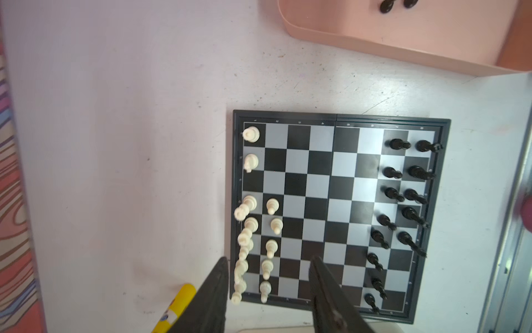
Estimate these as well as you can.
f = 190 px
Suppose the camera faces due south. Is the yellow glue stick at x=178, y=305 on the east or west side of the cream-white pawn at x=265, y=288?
east
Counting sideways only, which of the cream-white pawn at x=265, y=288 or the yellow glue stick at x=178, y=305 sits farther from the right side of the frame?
the yellow glue stick
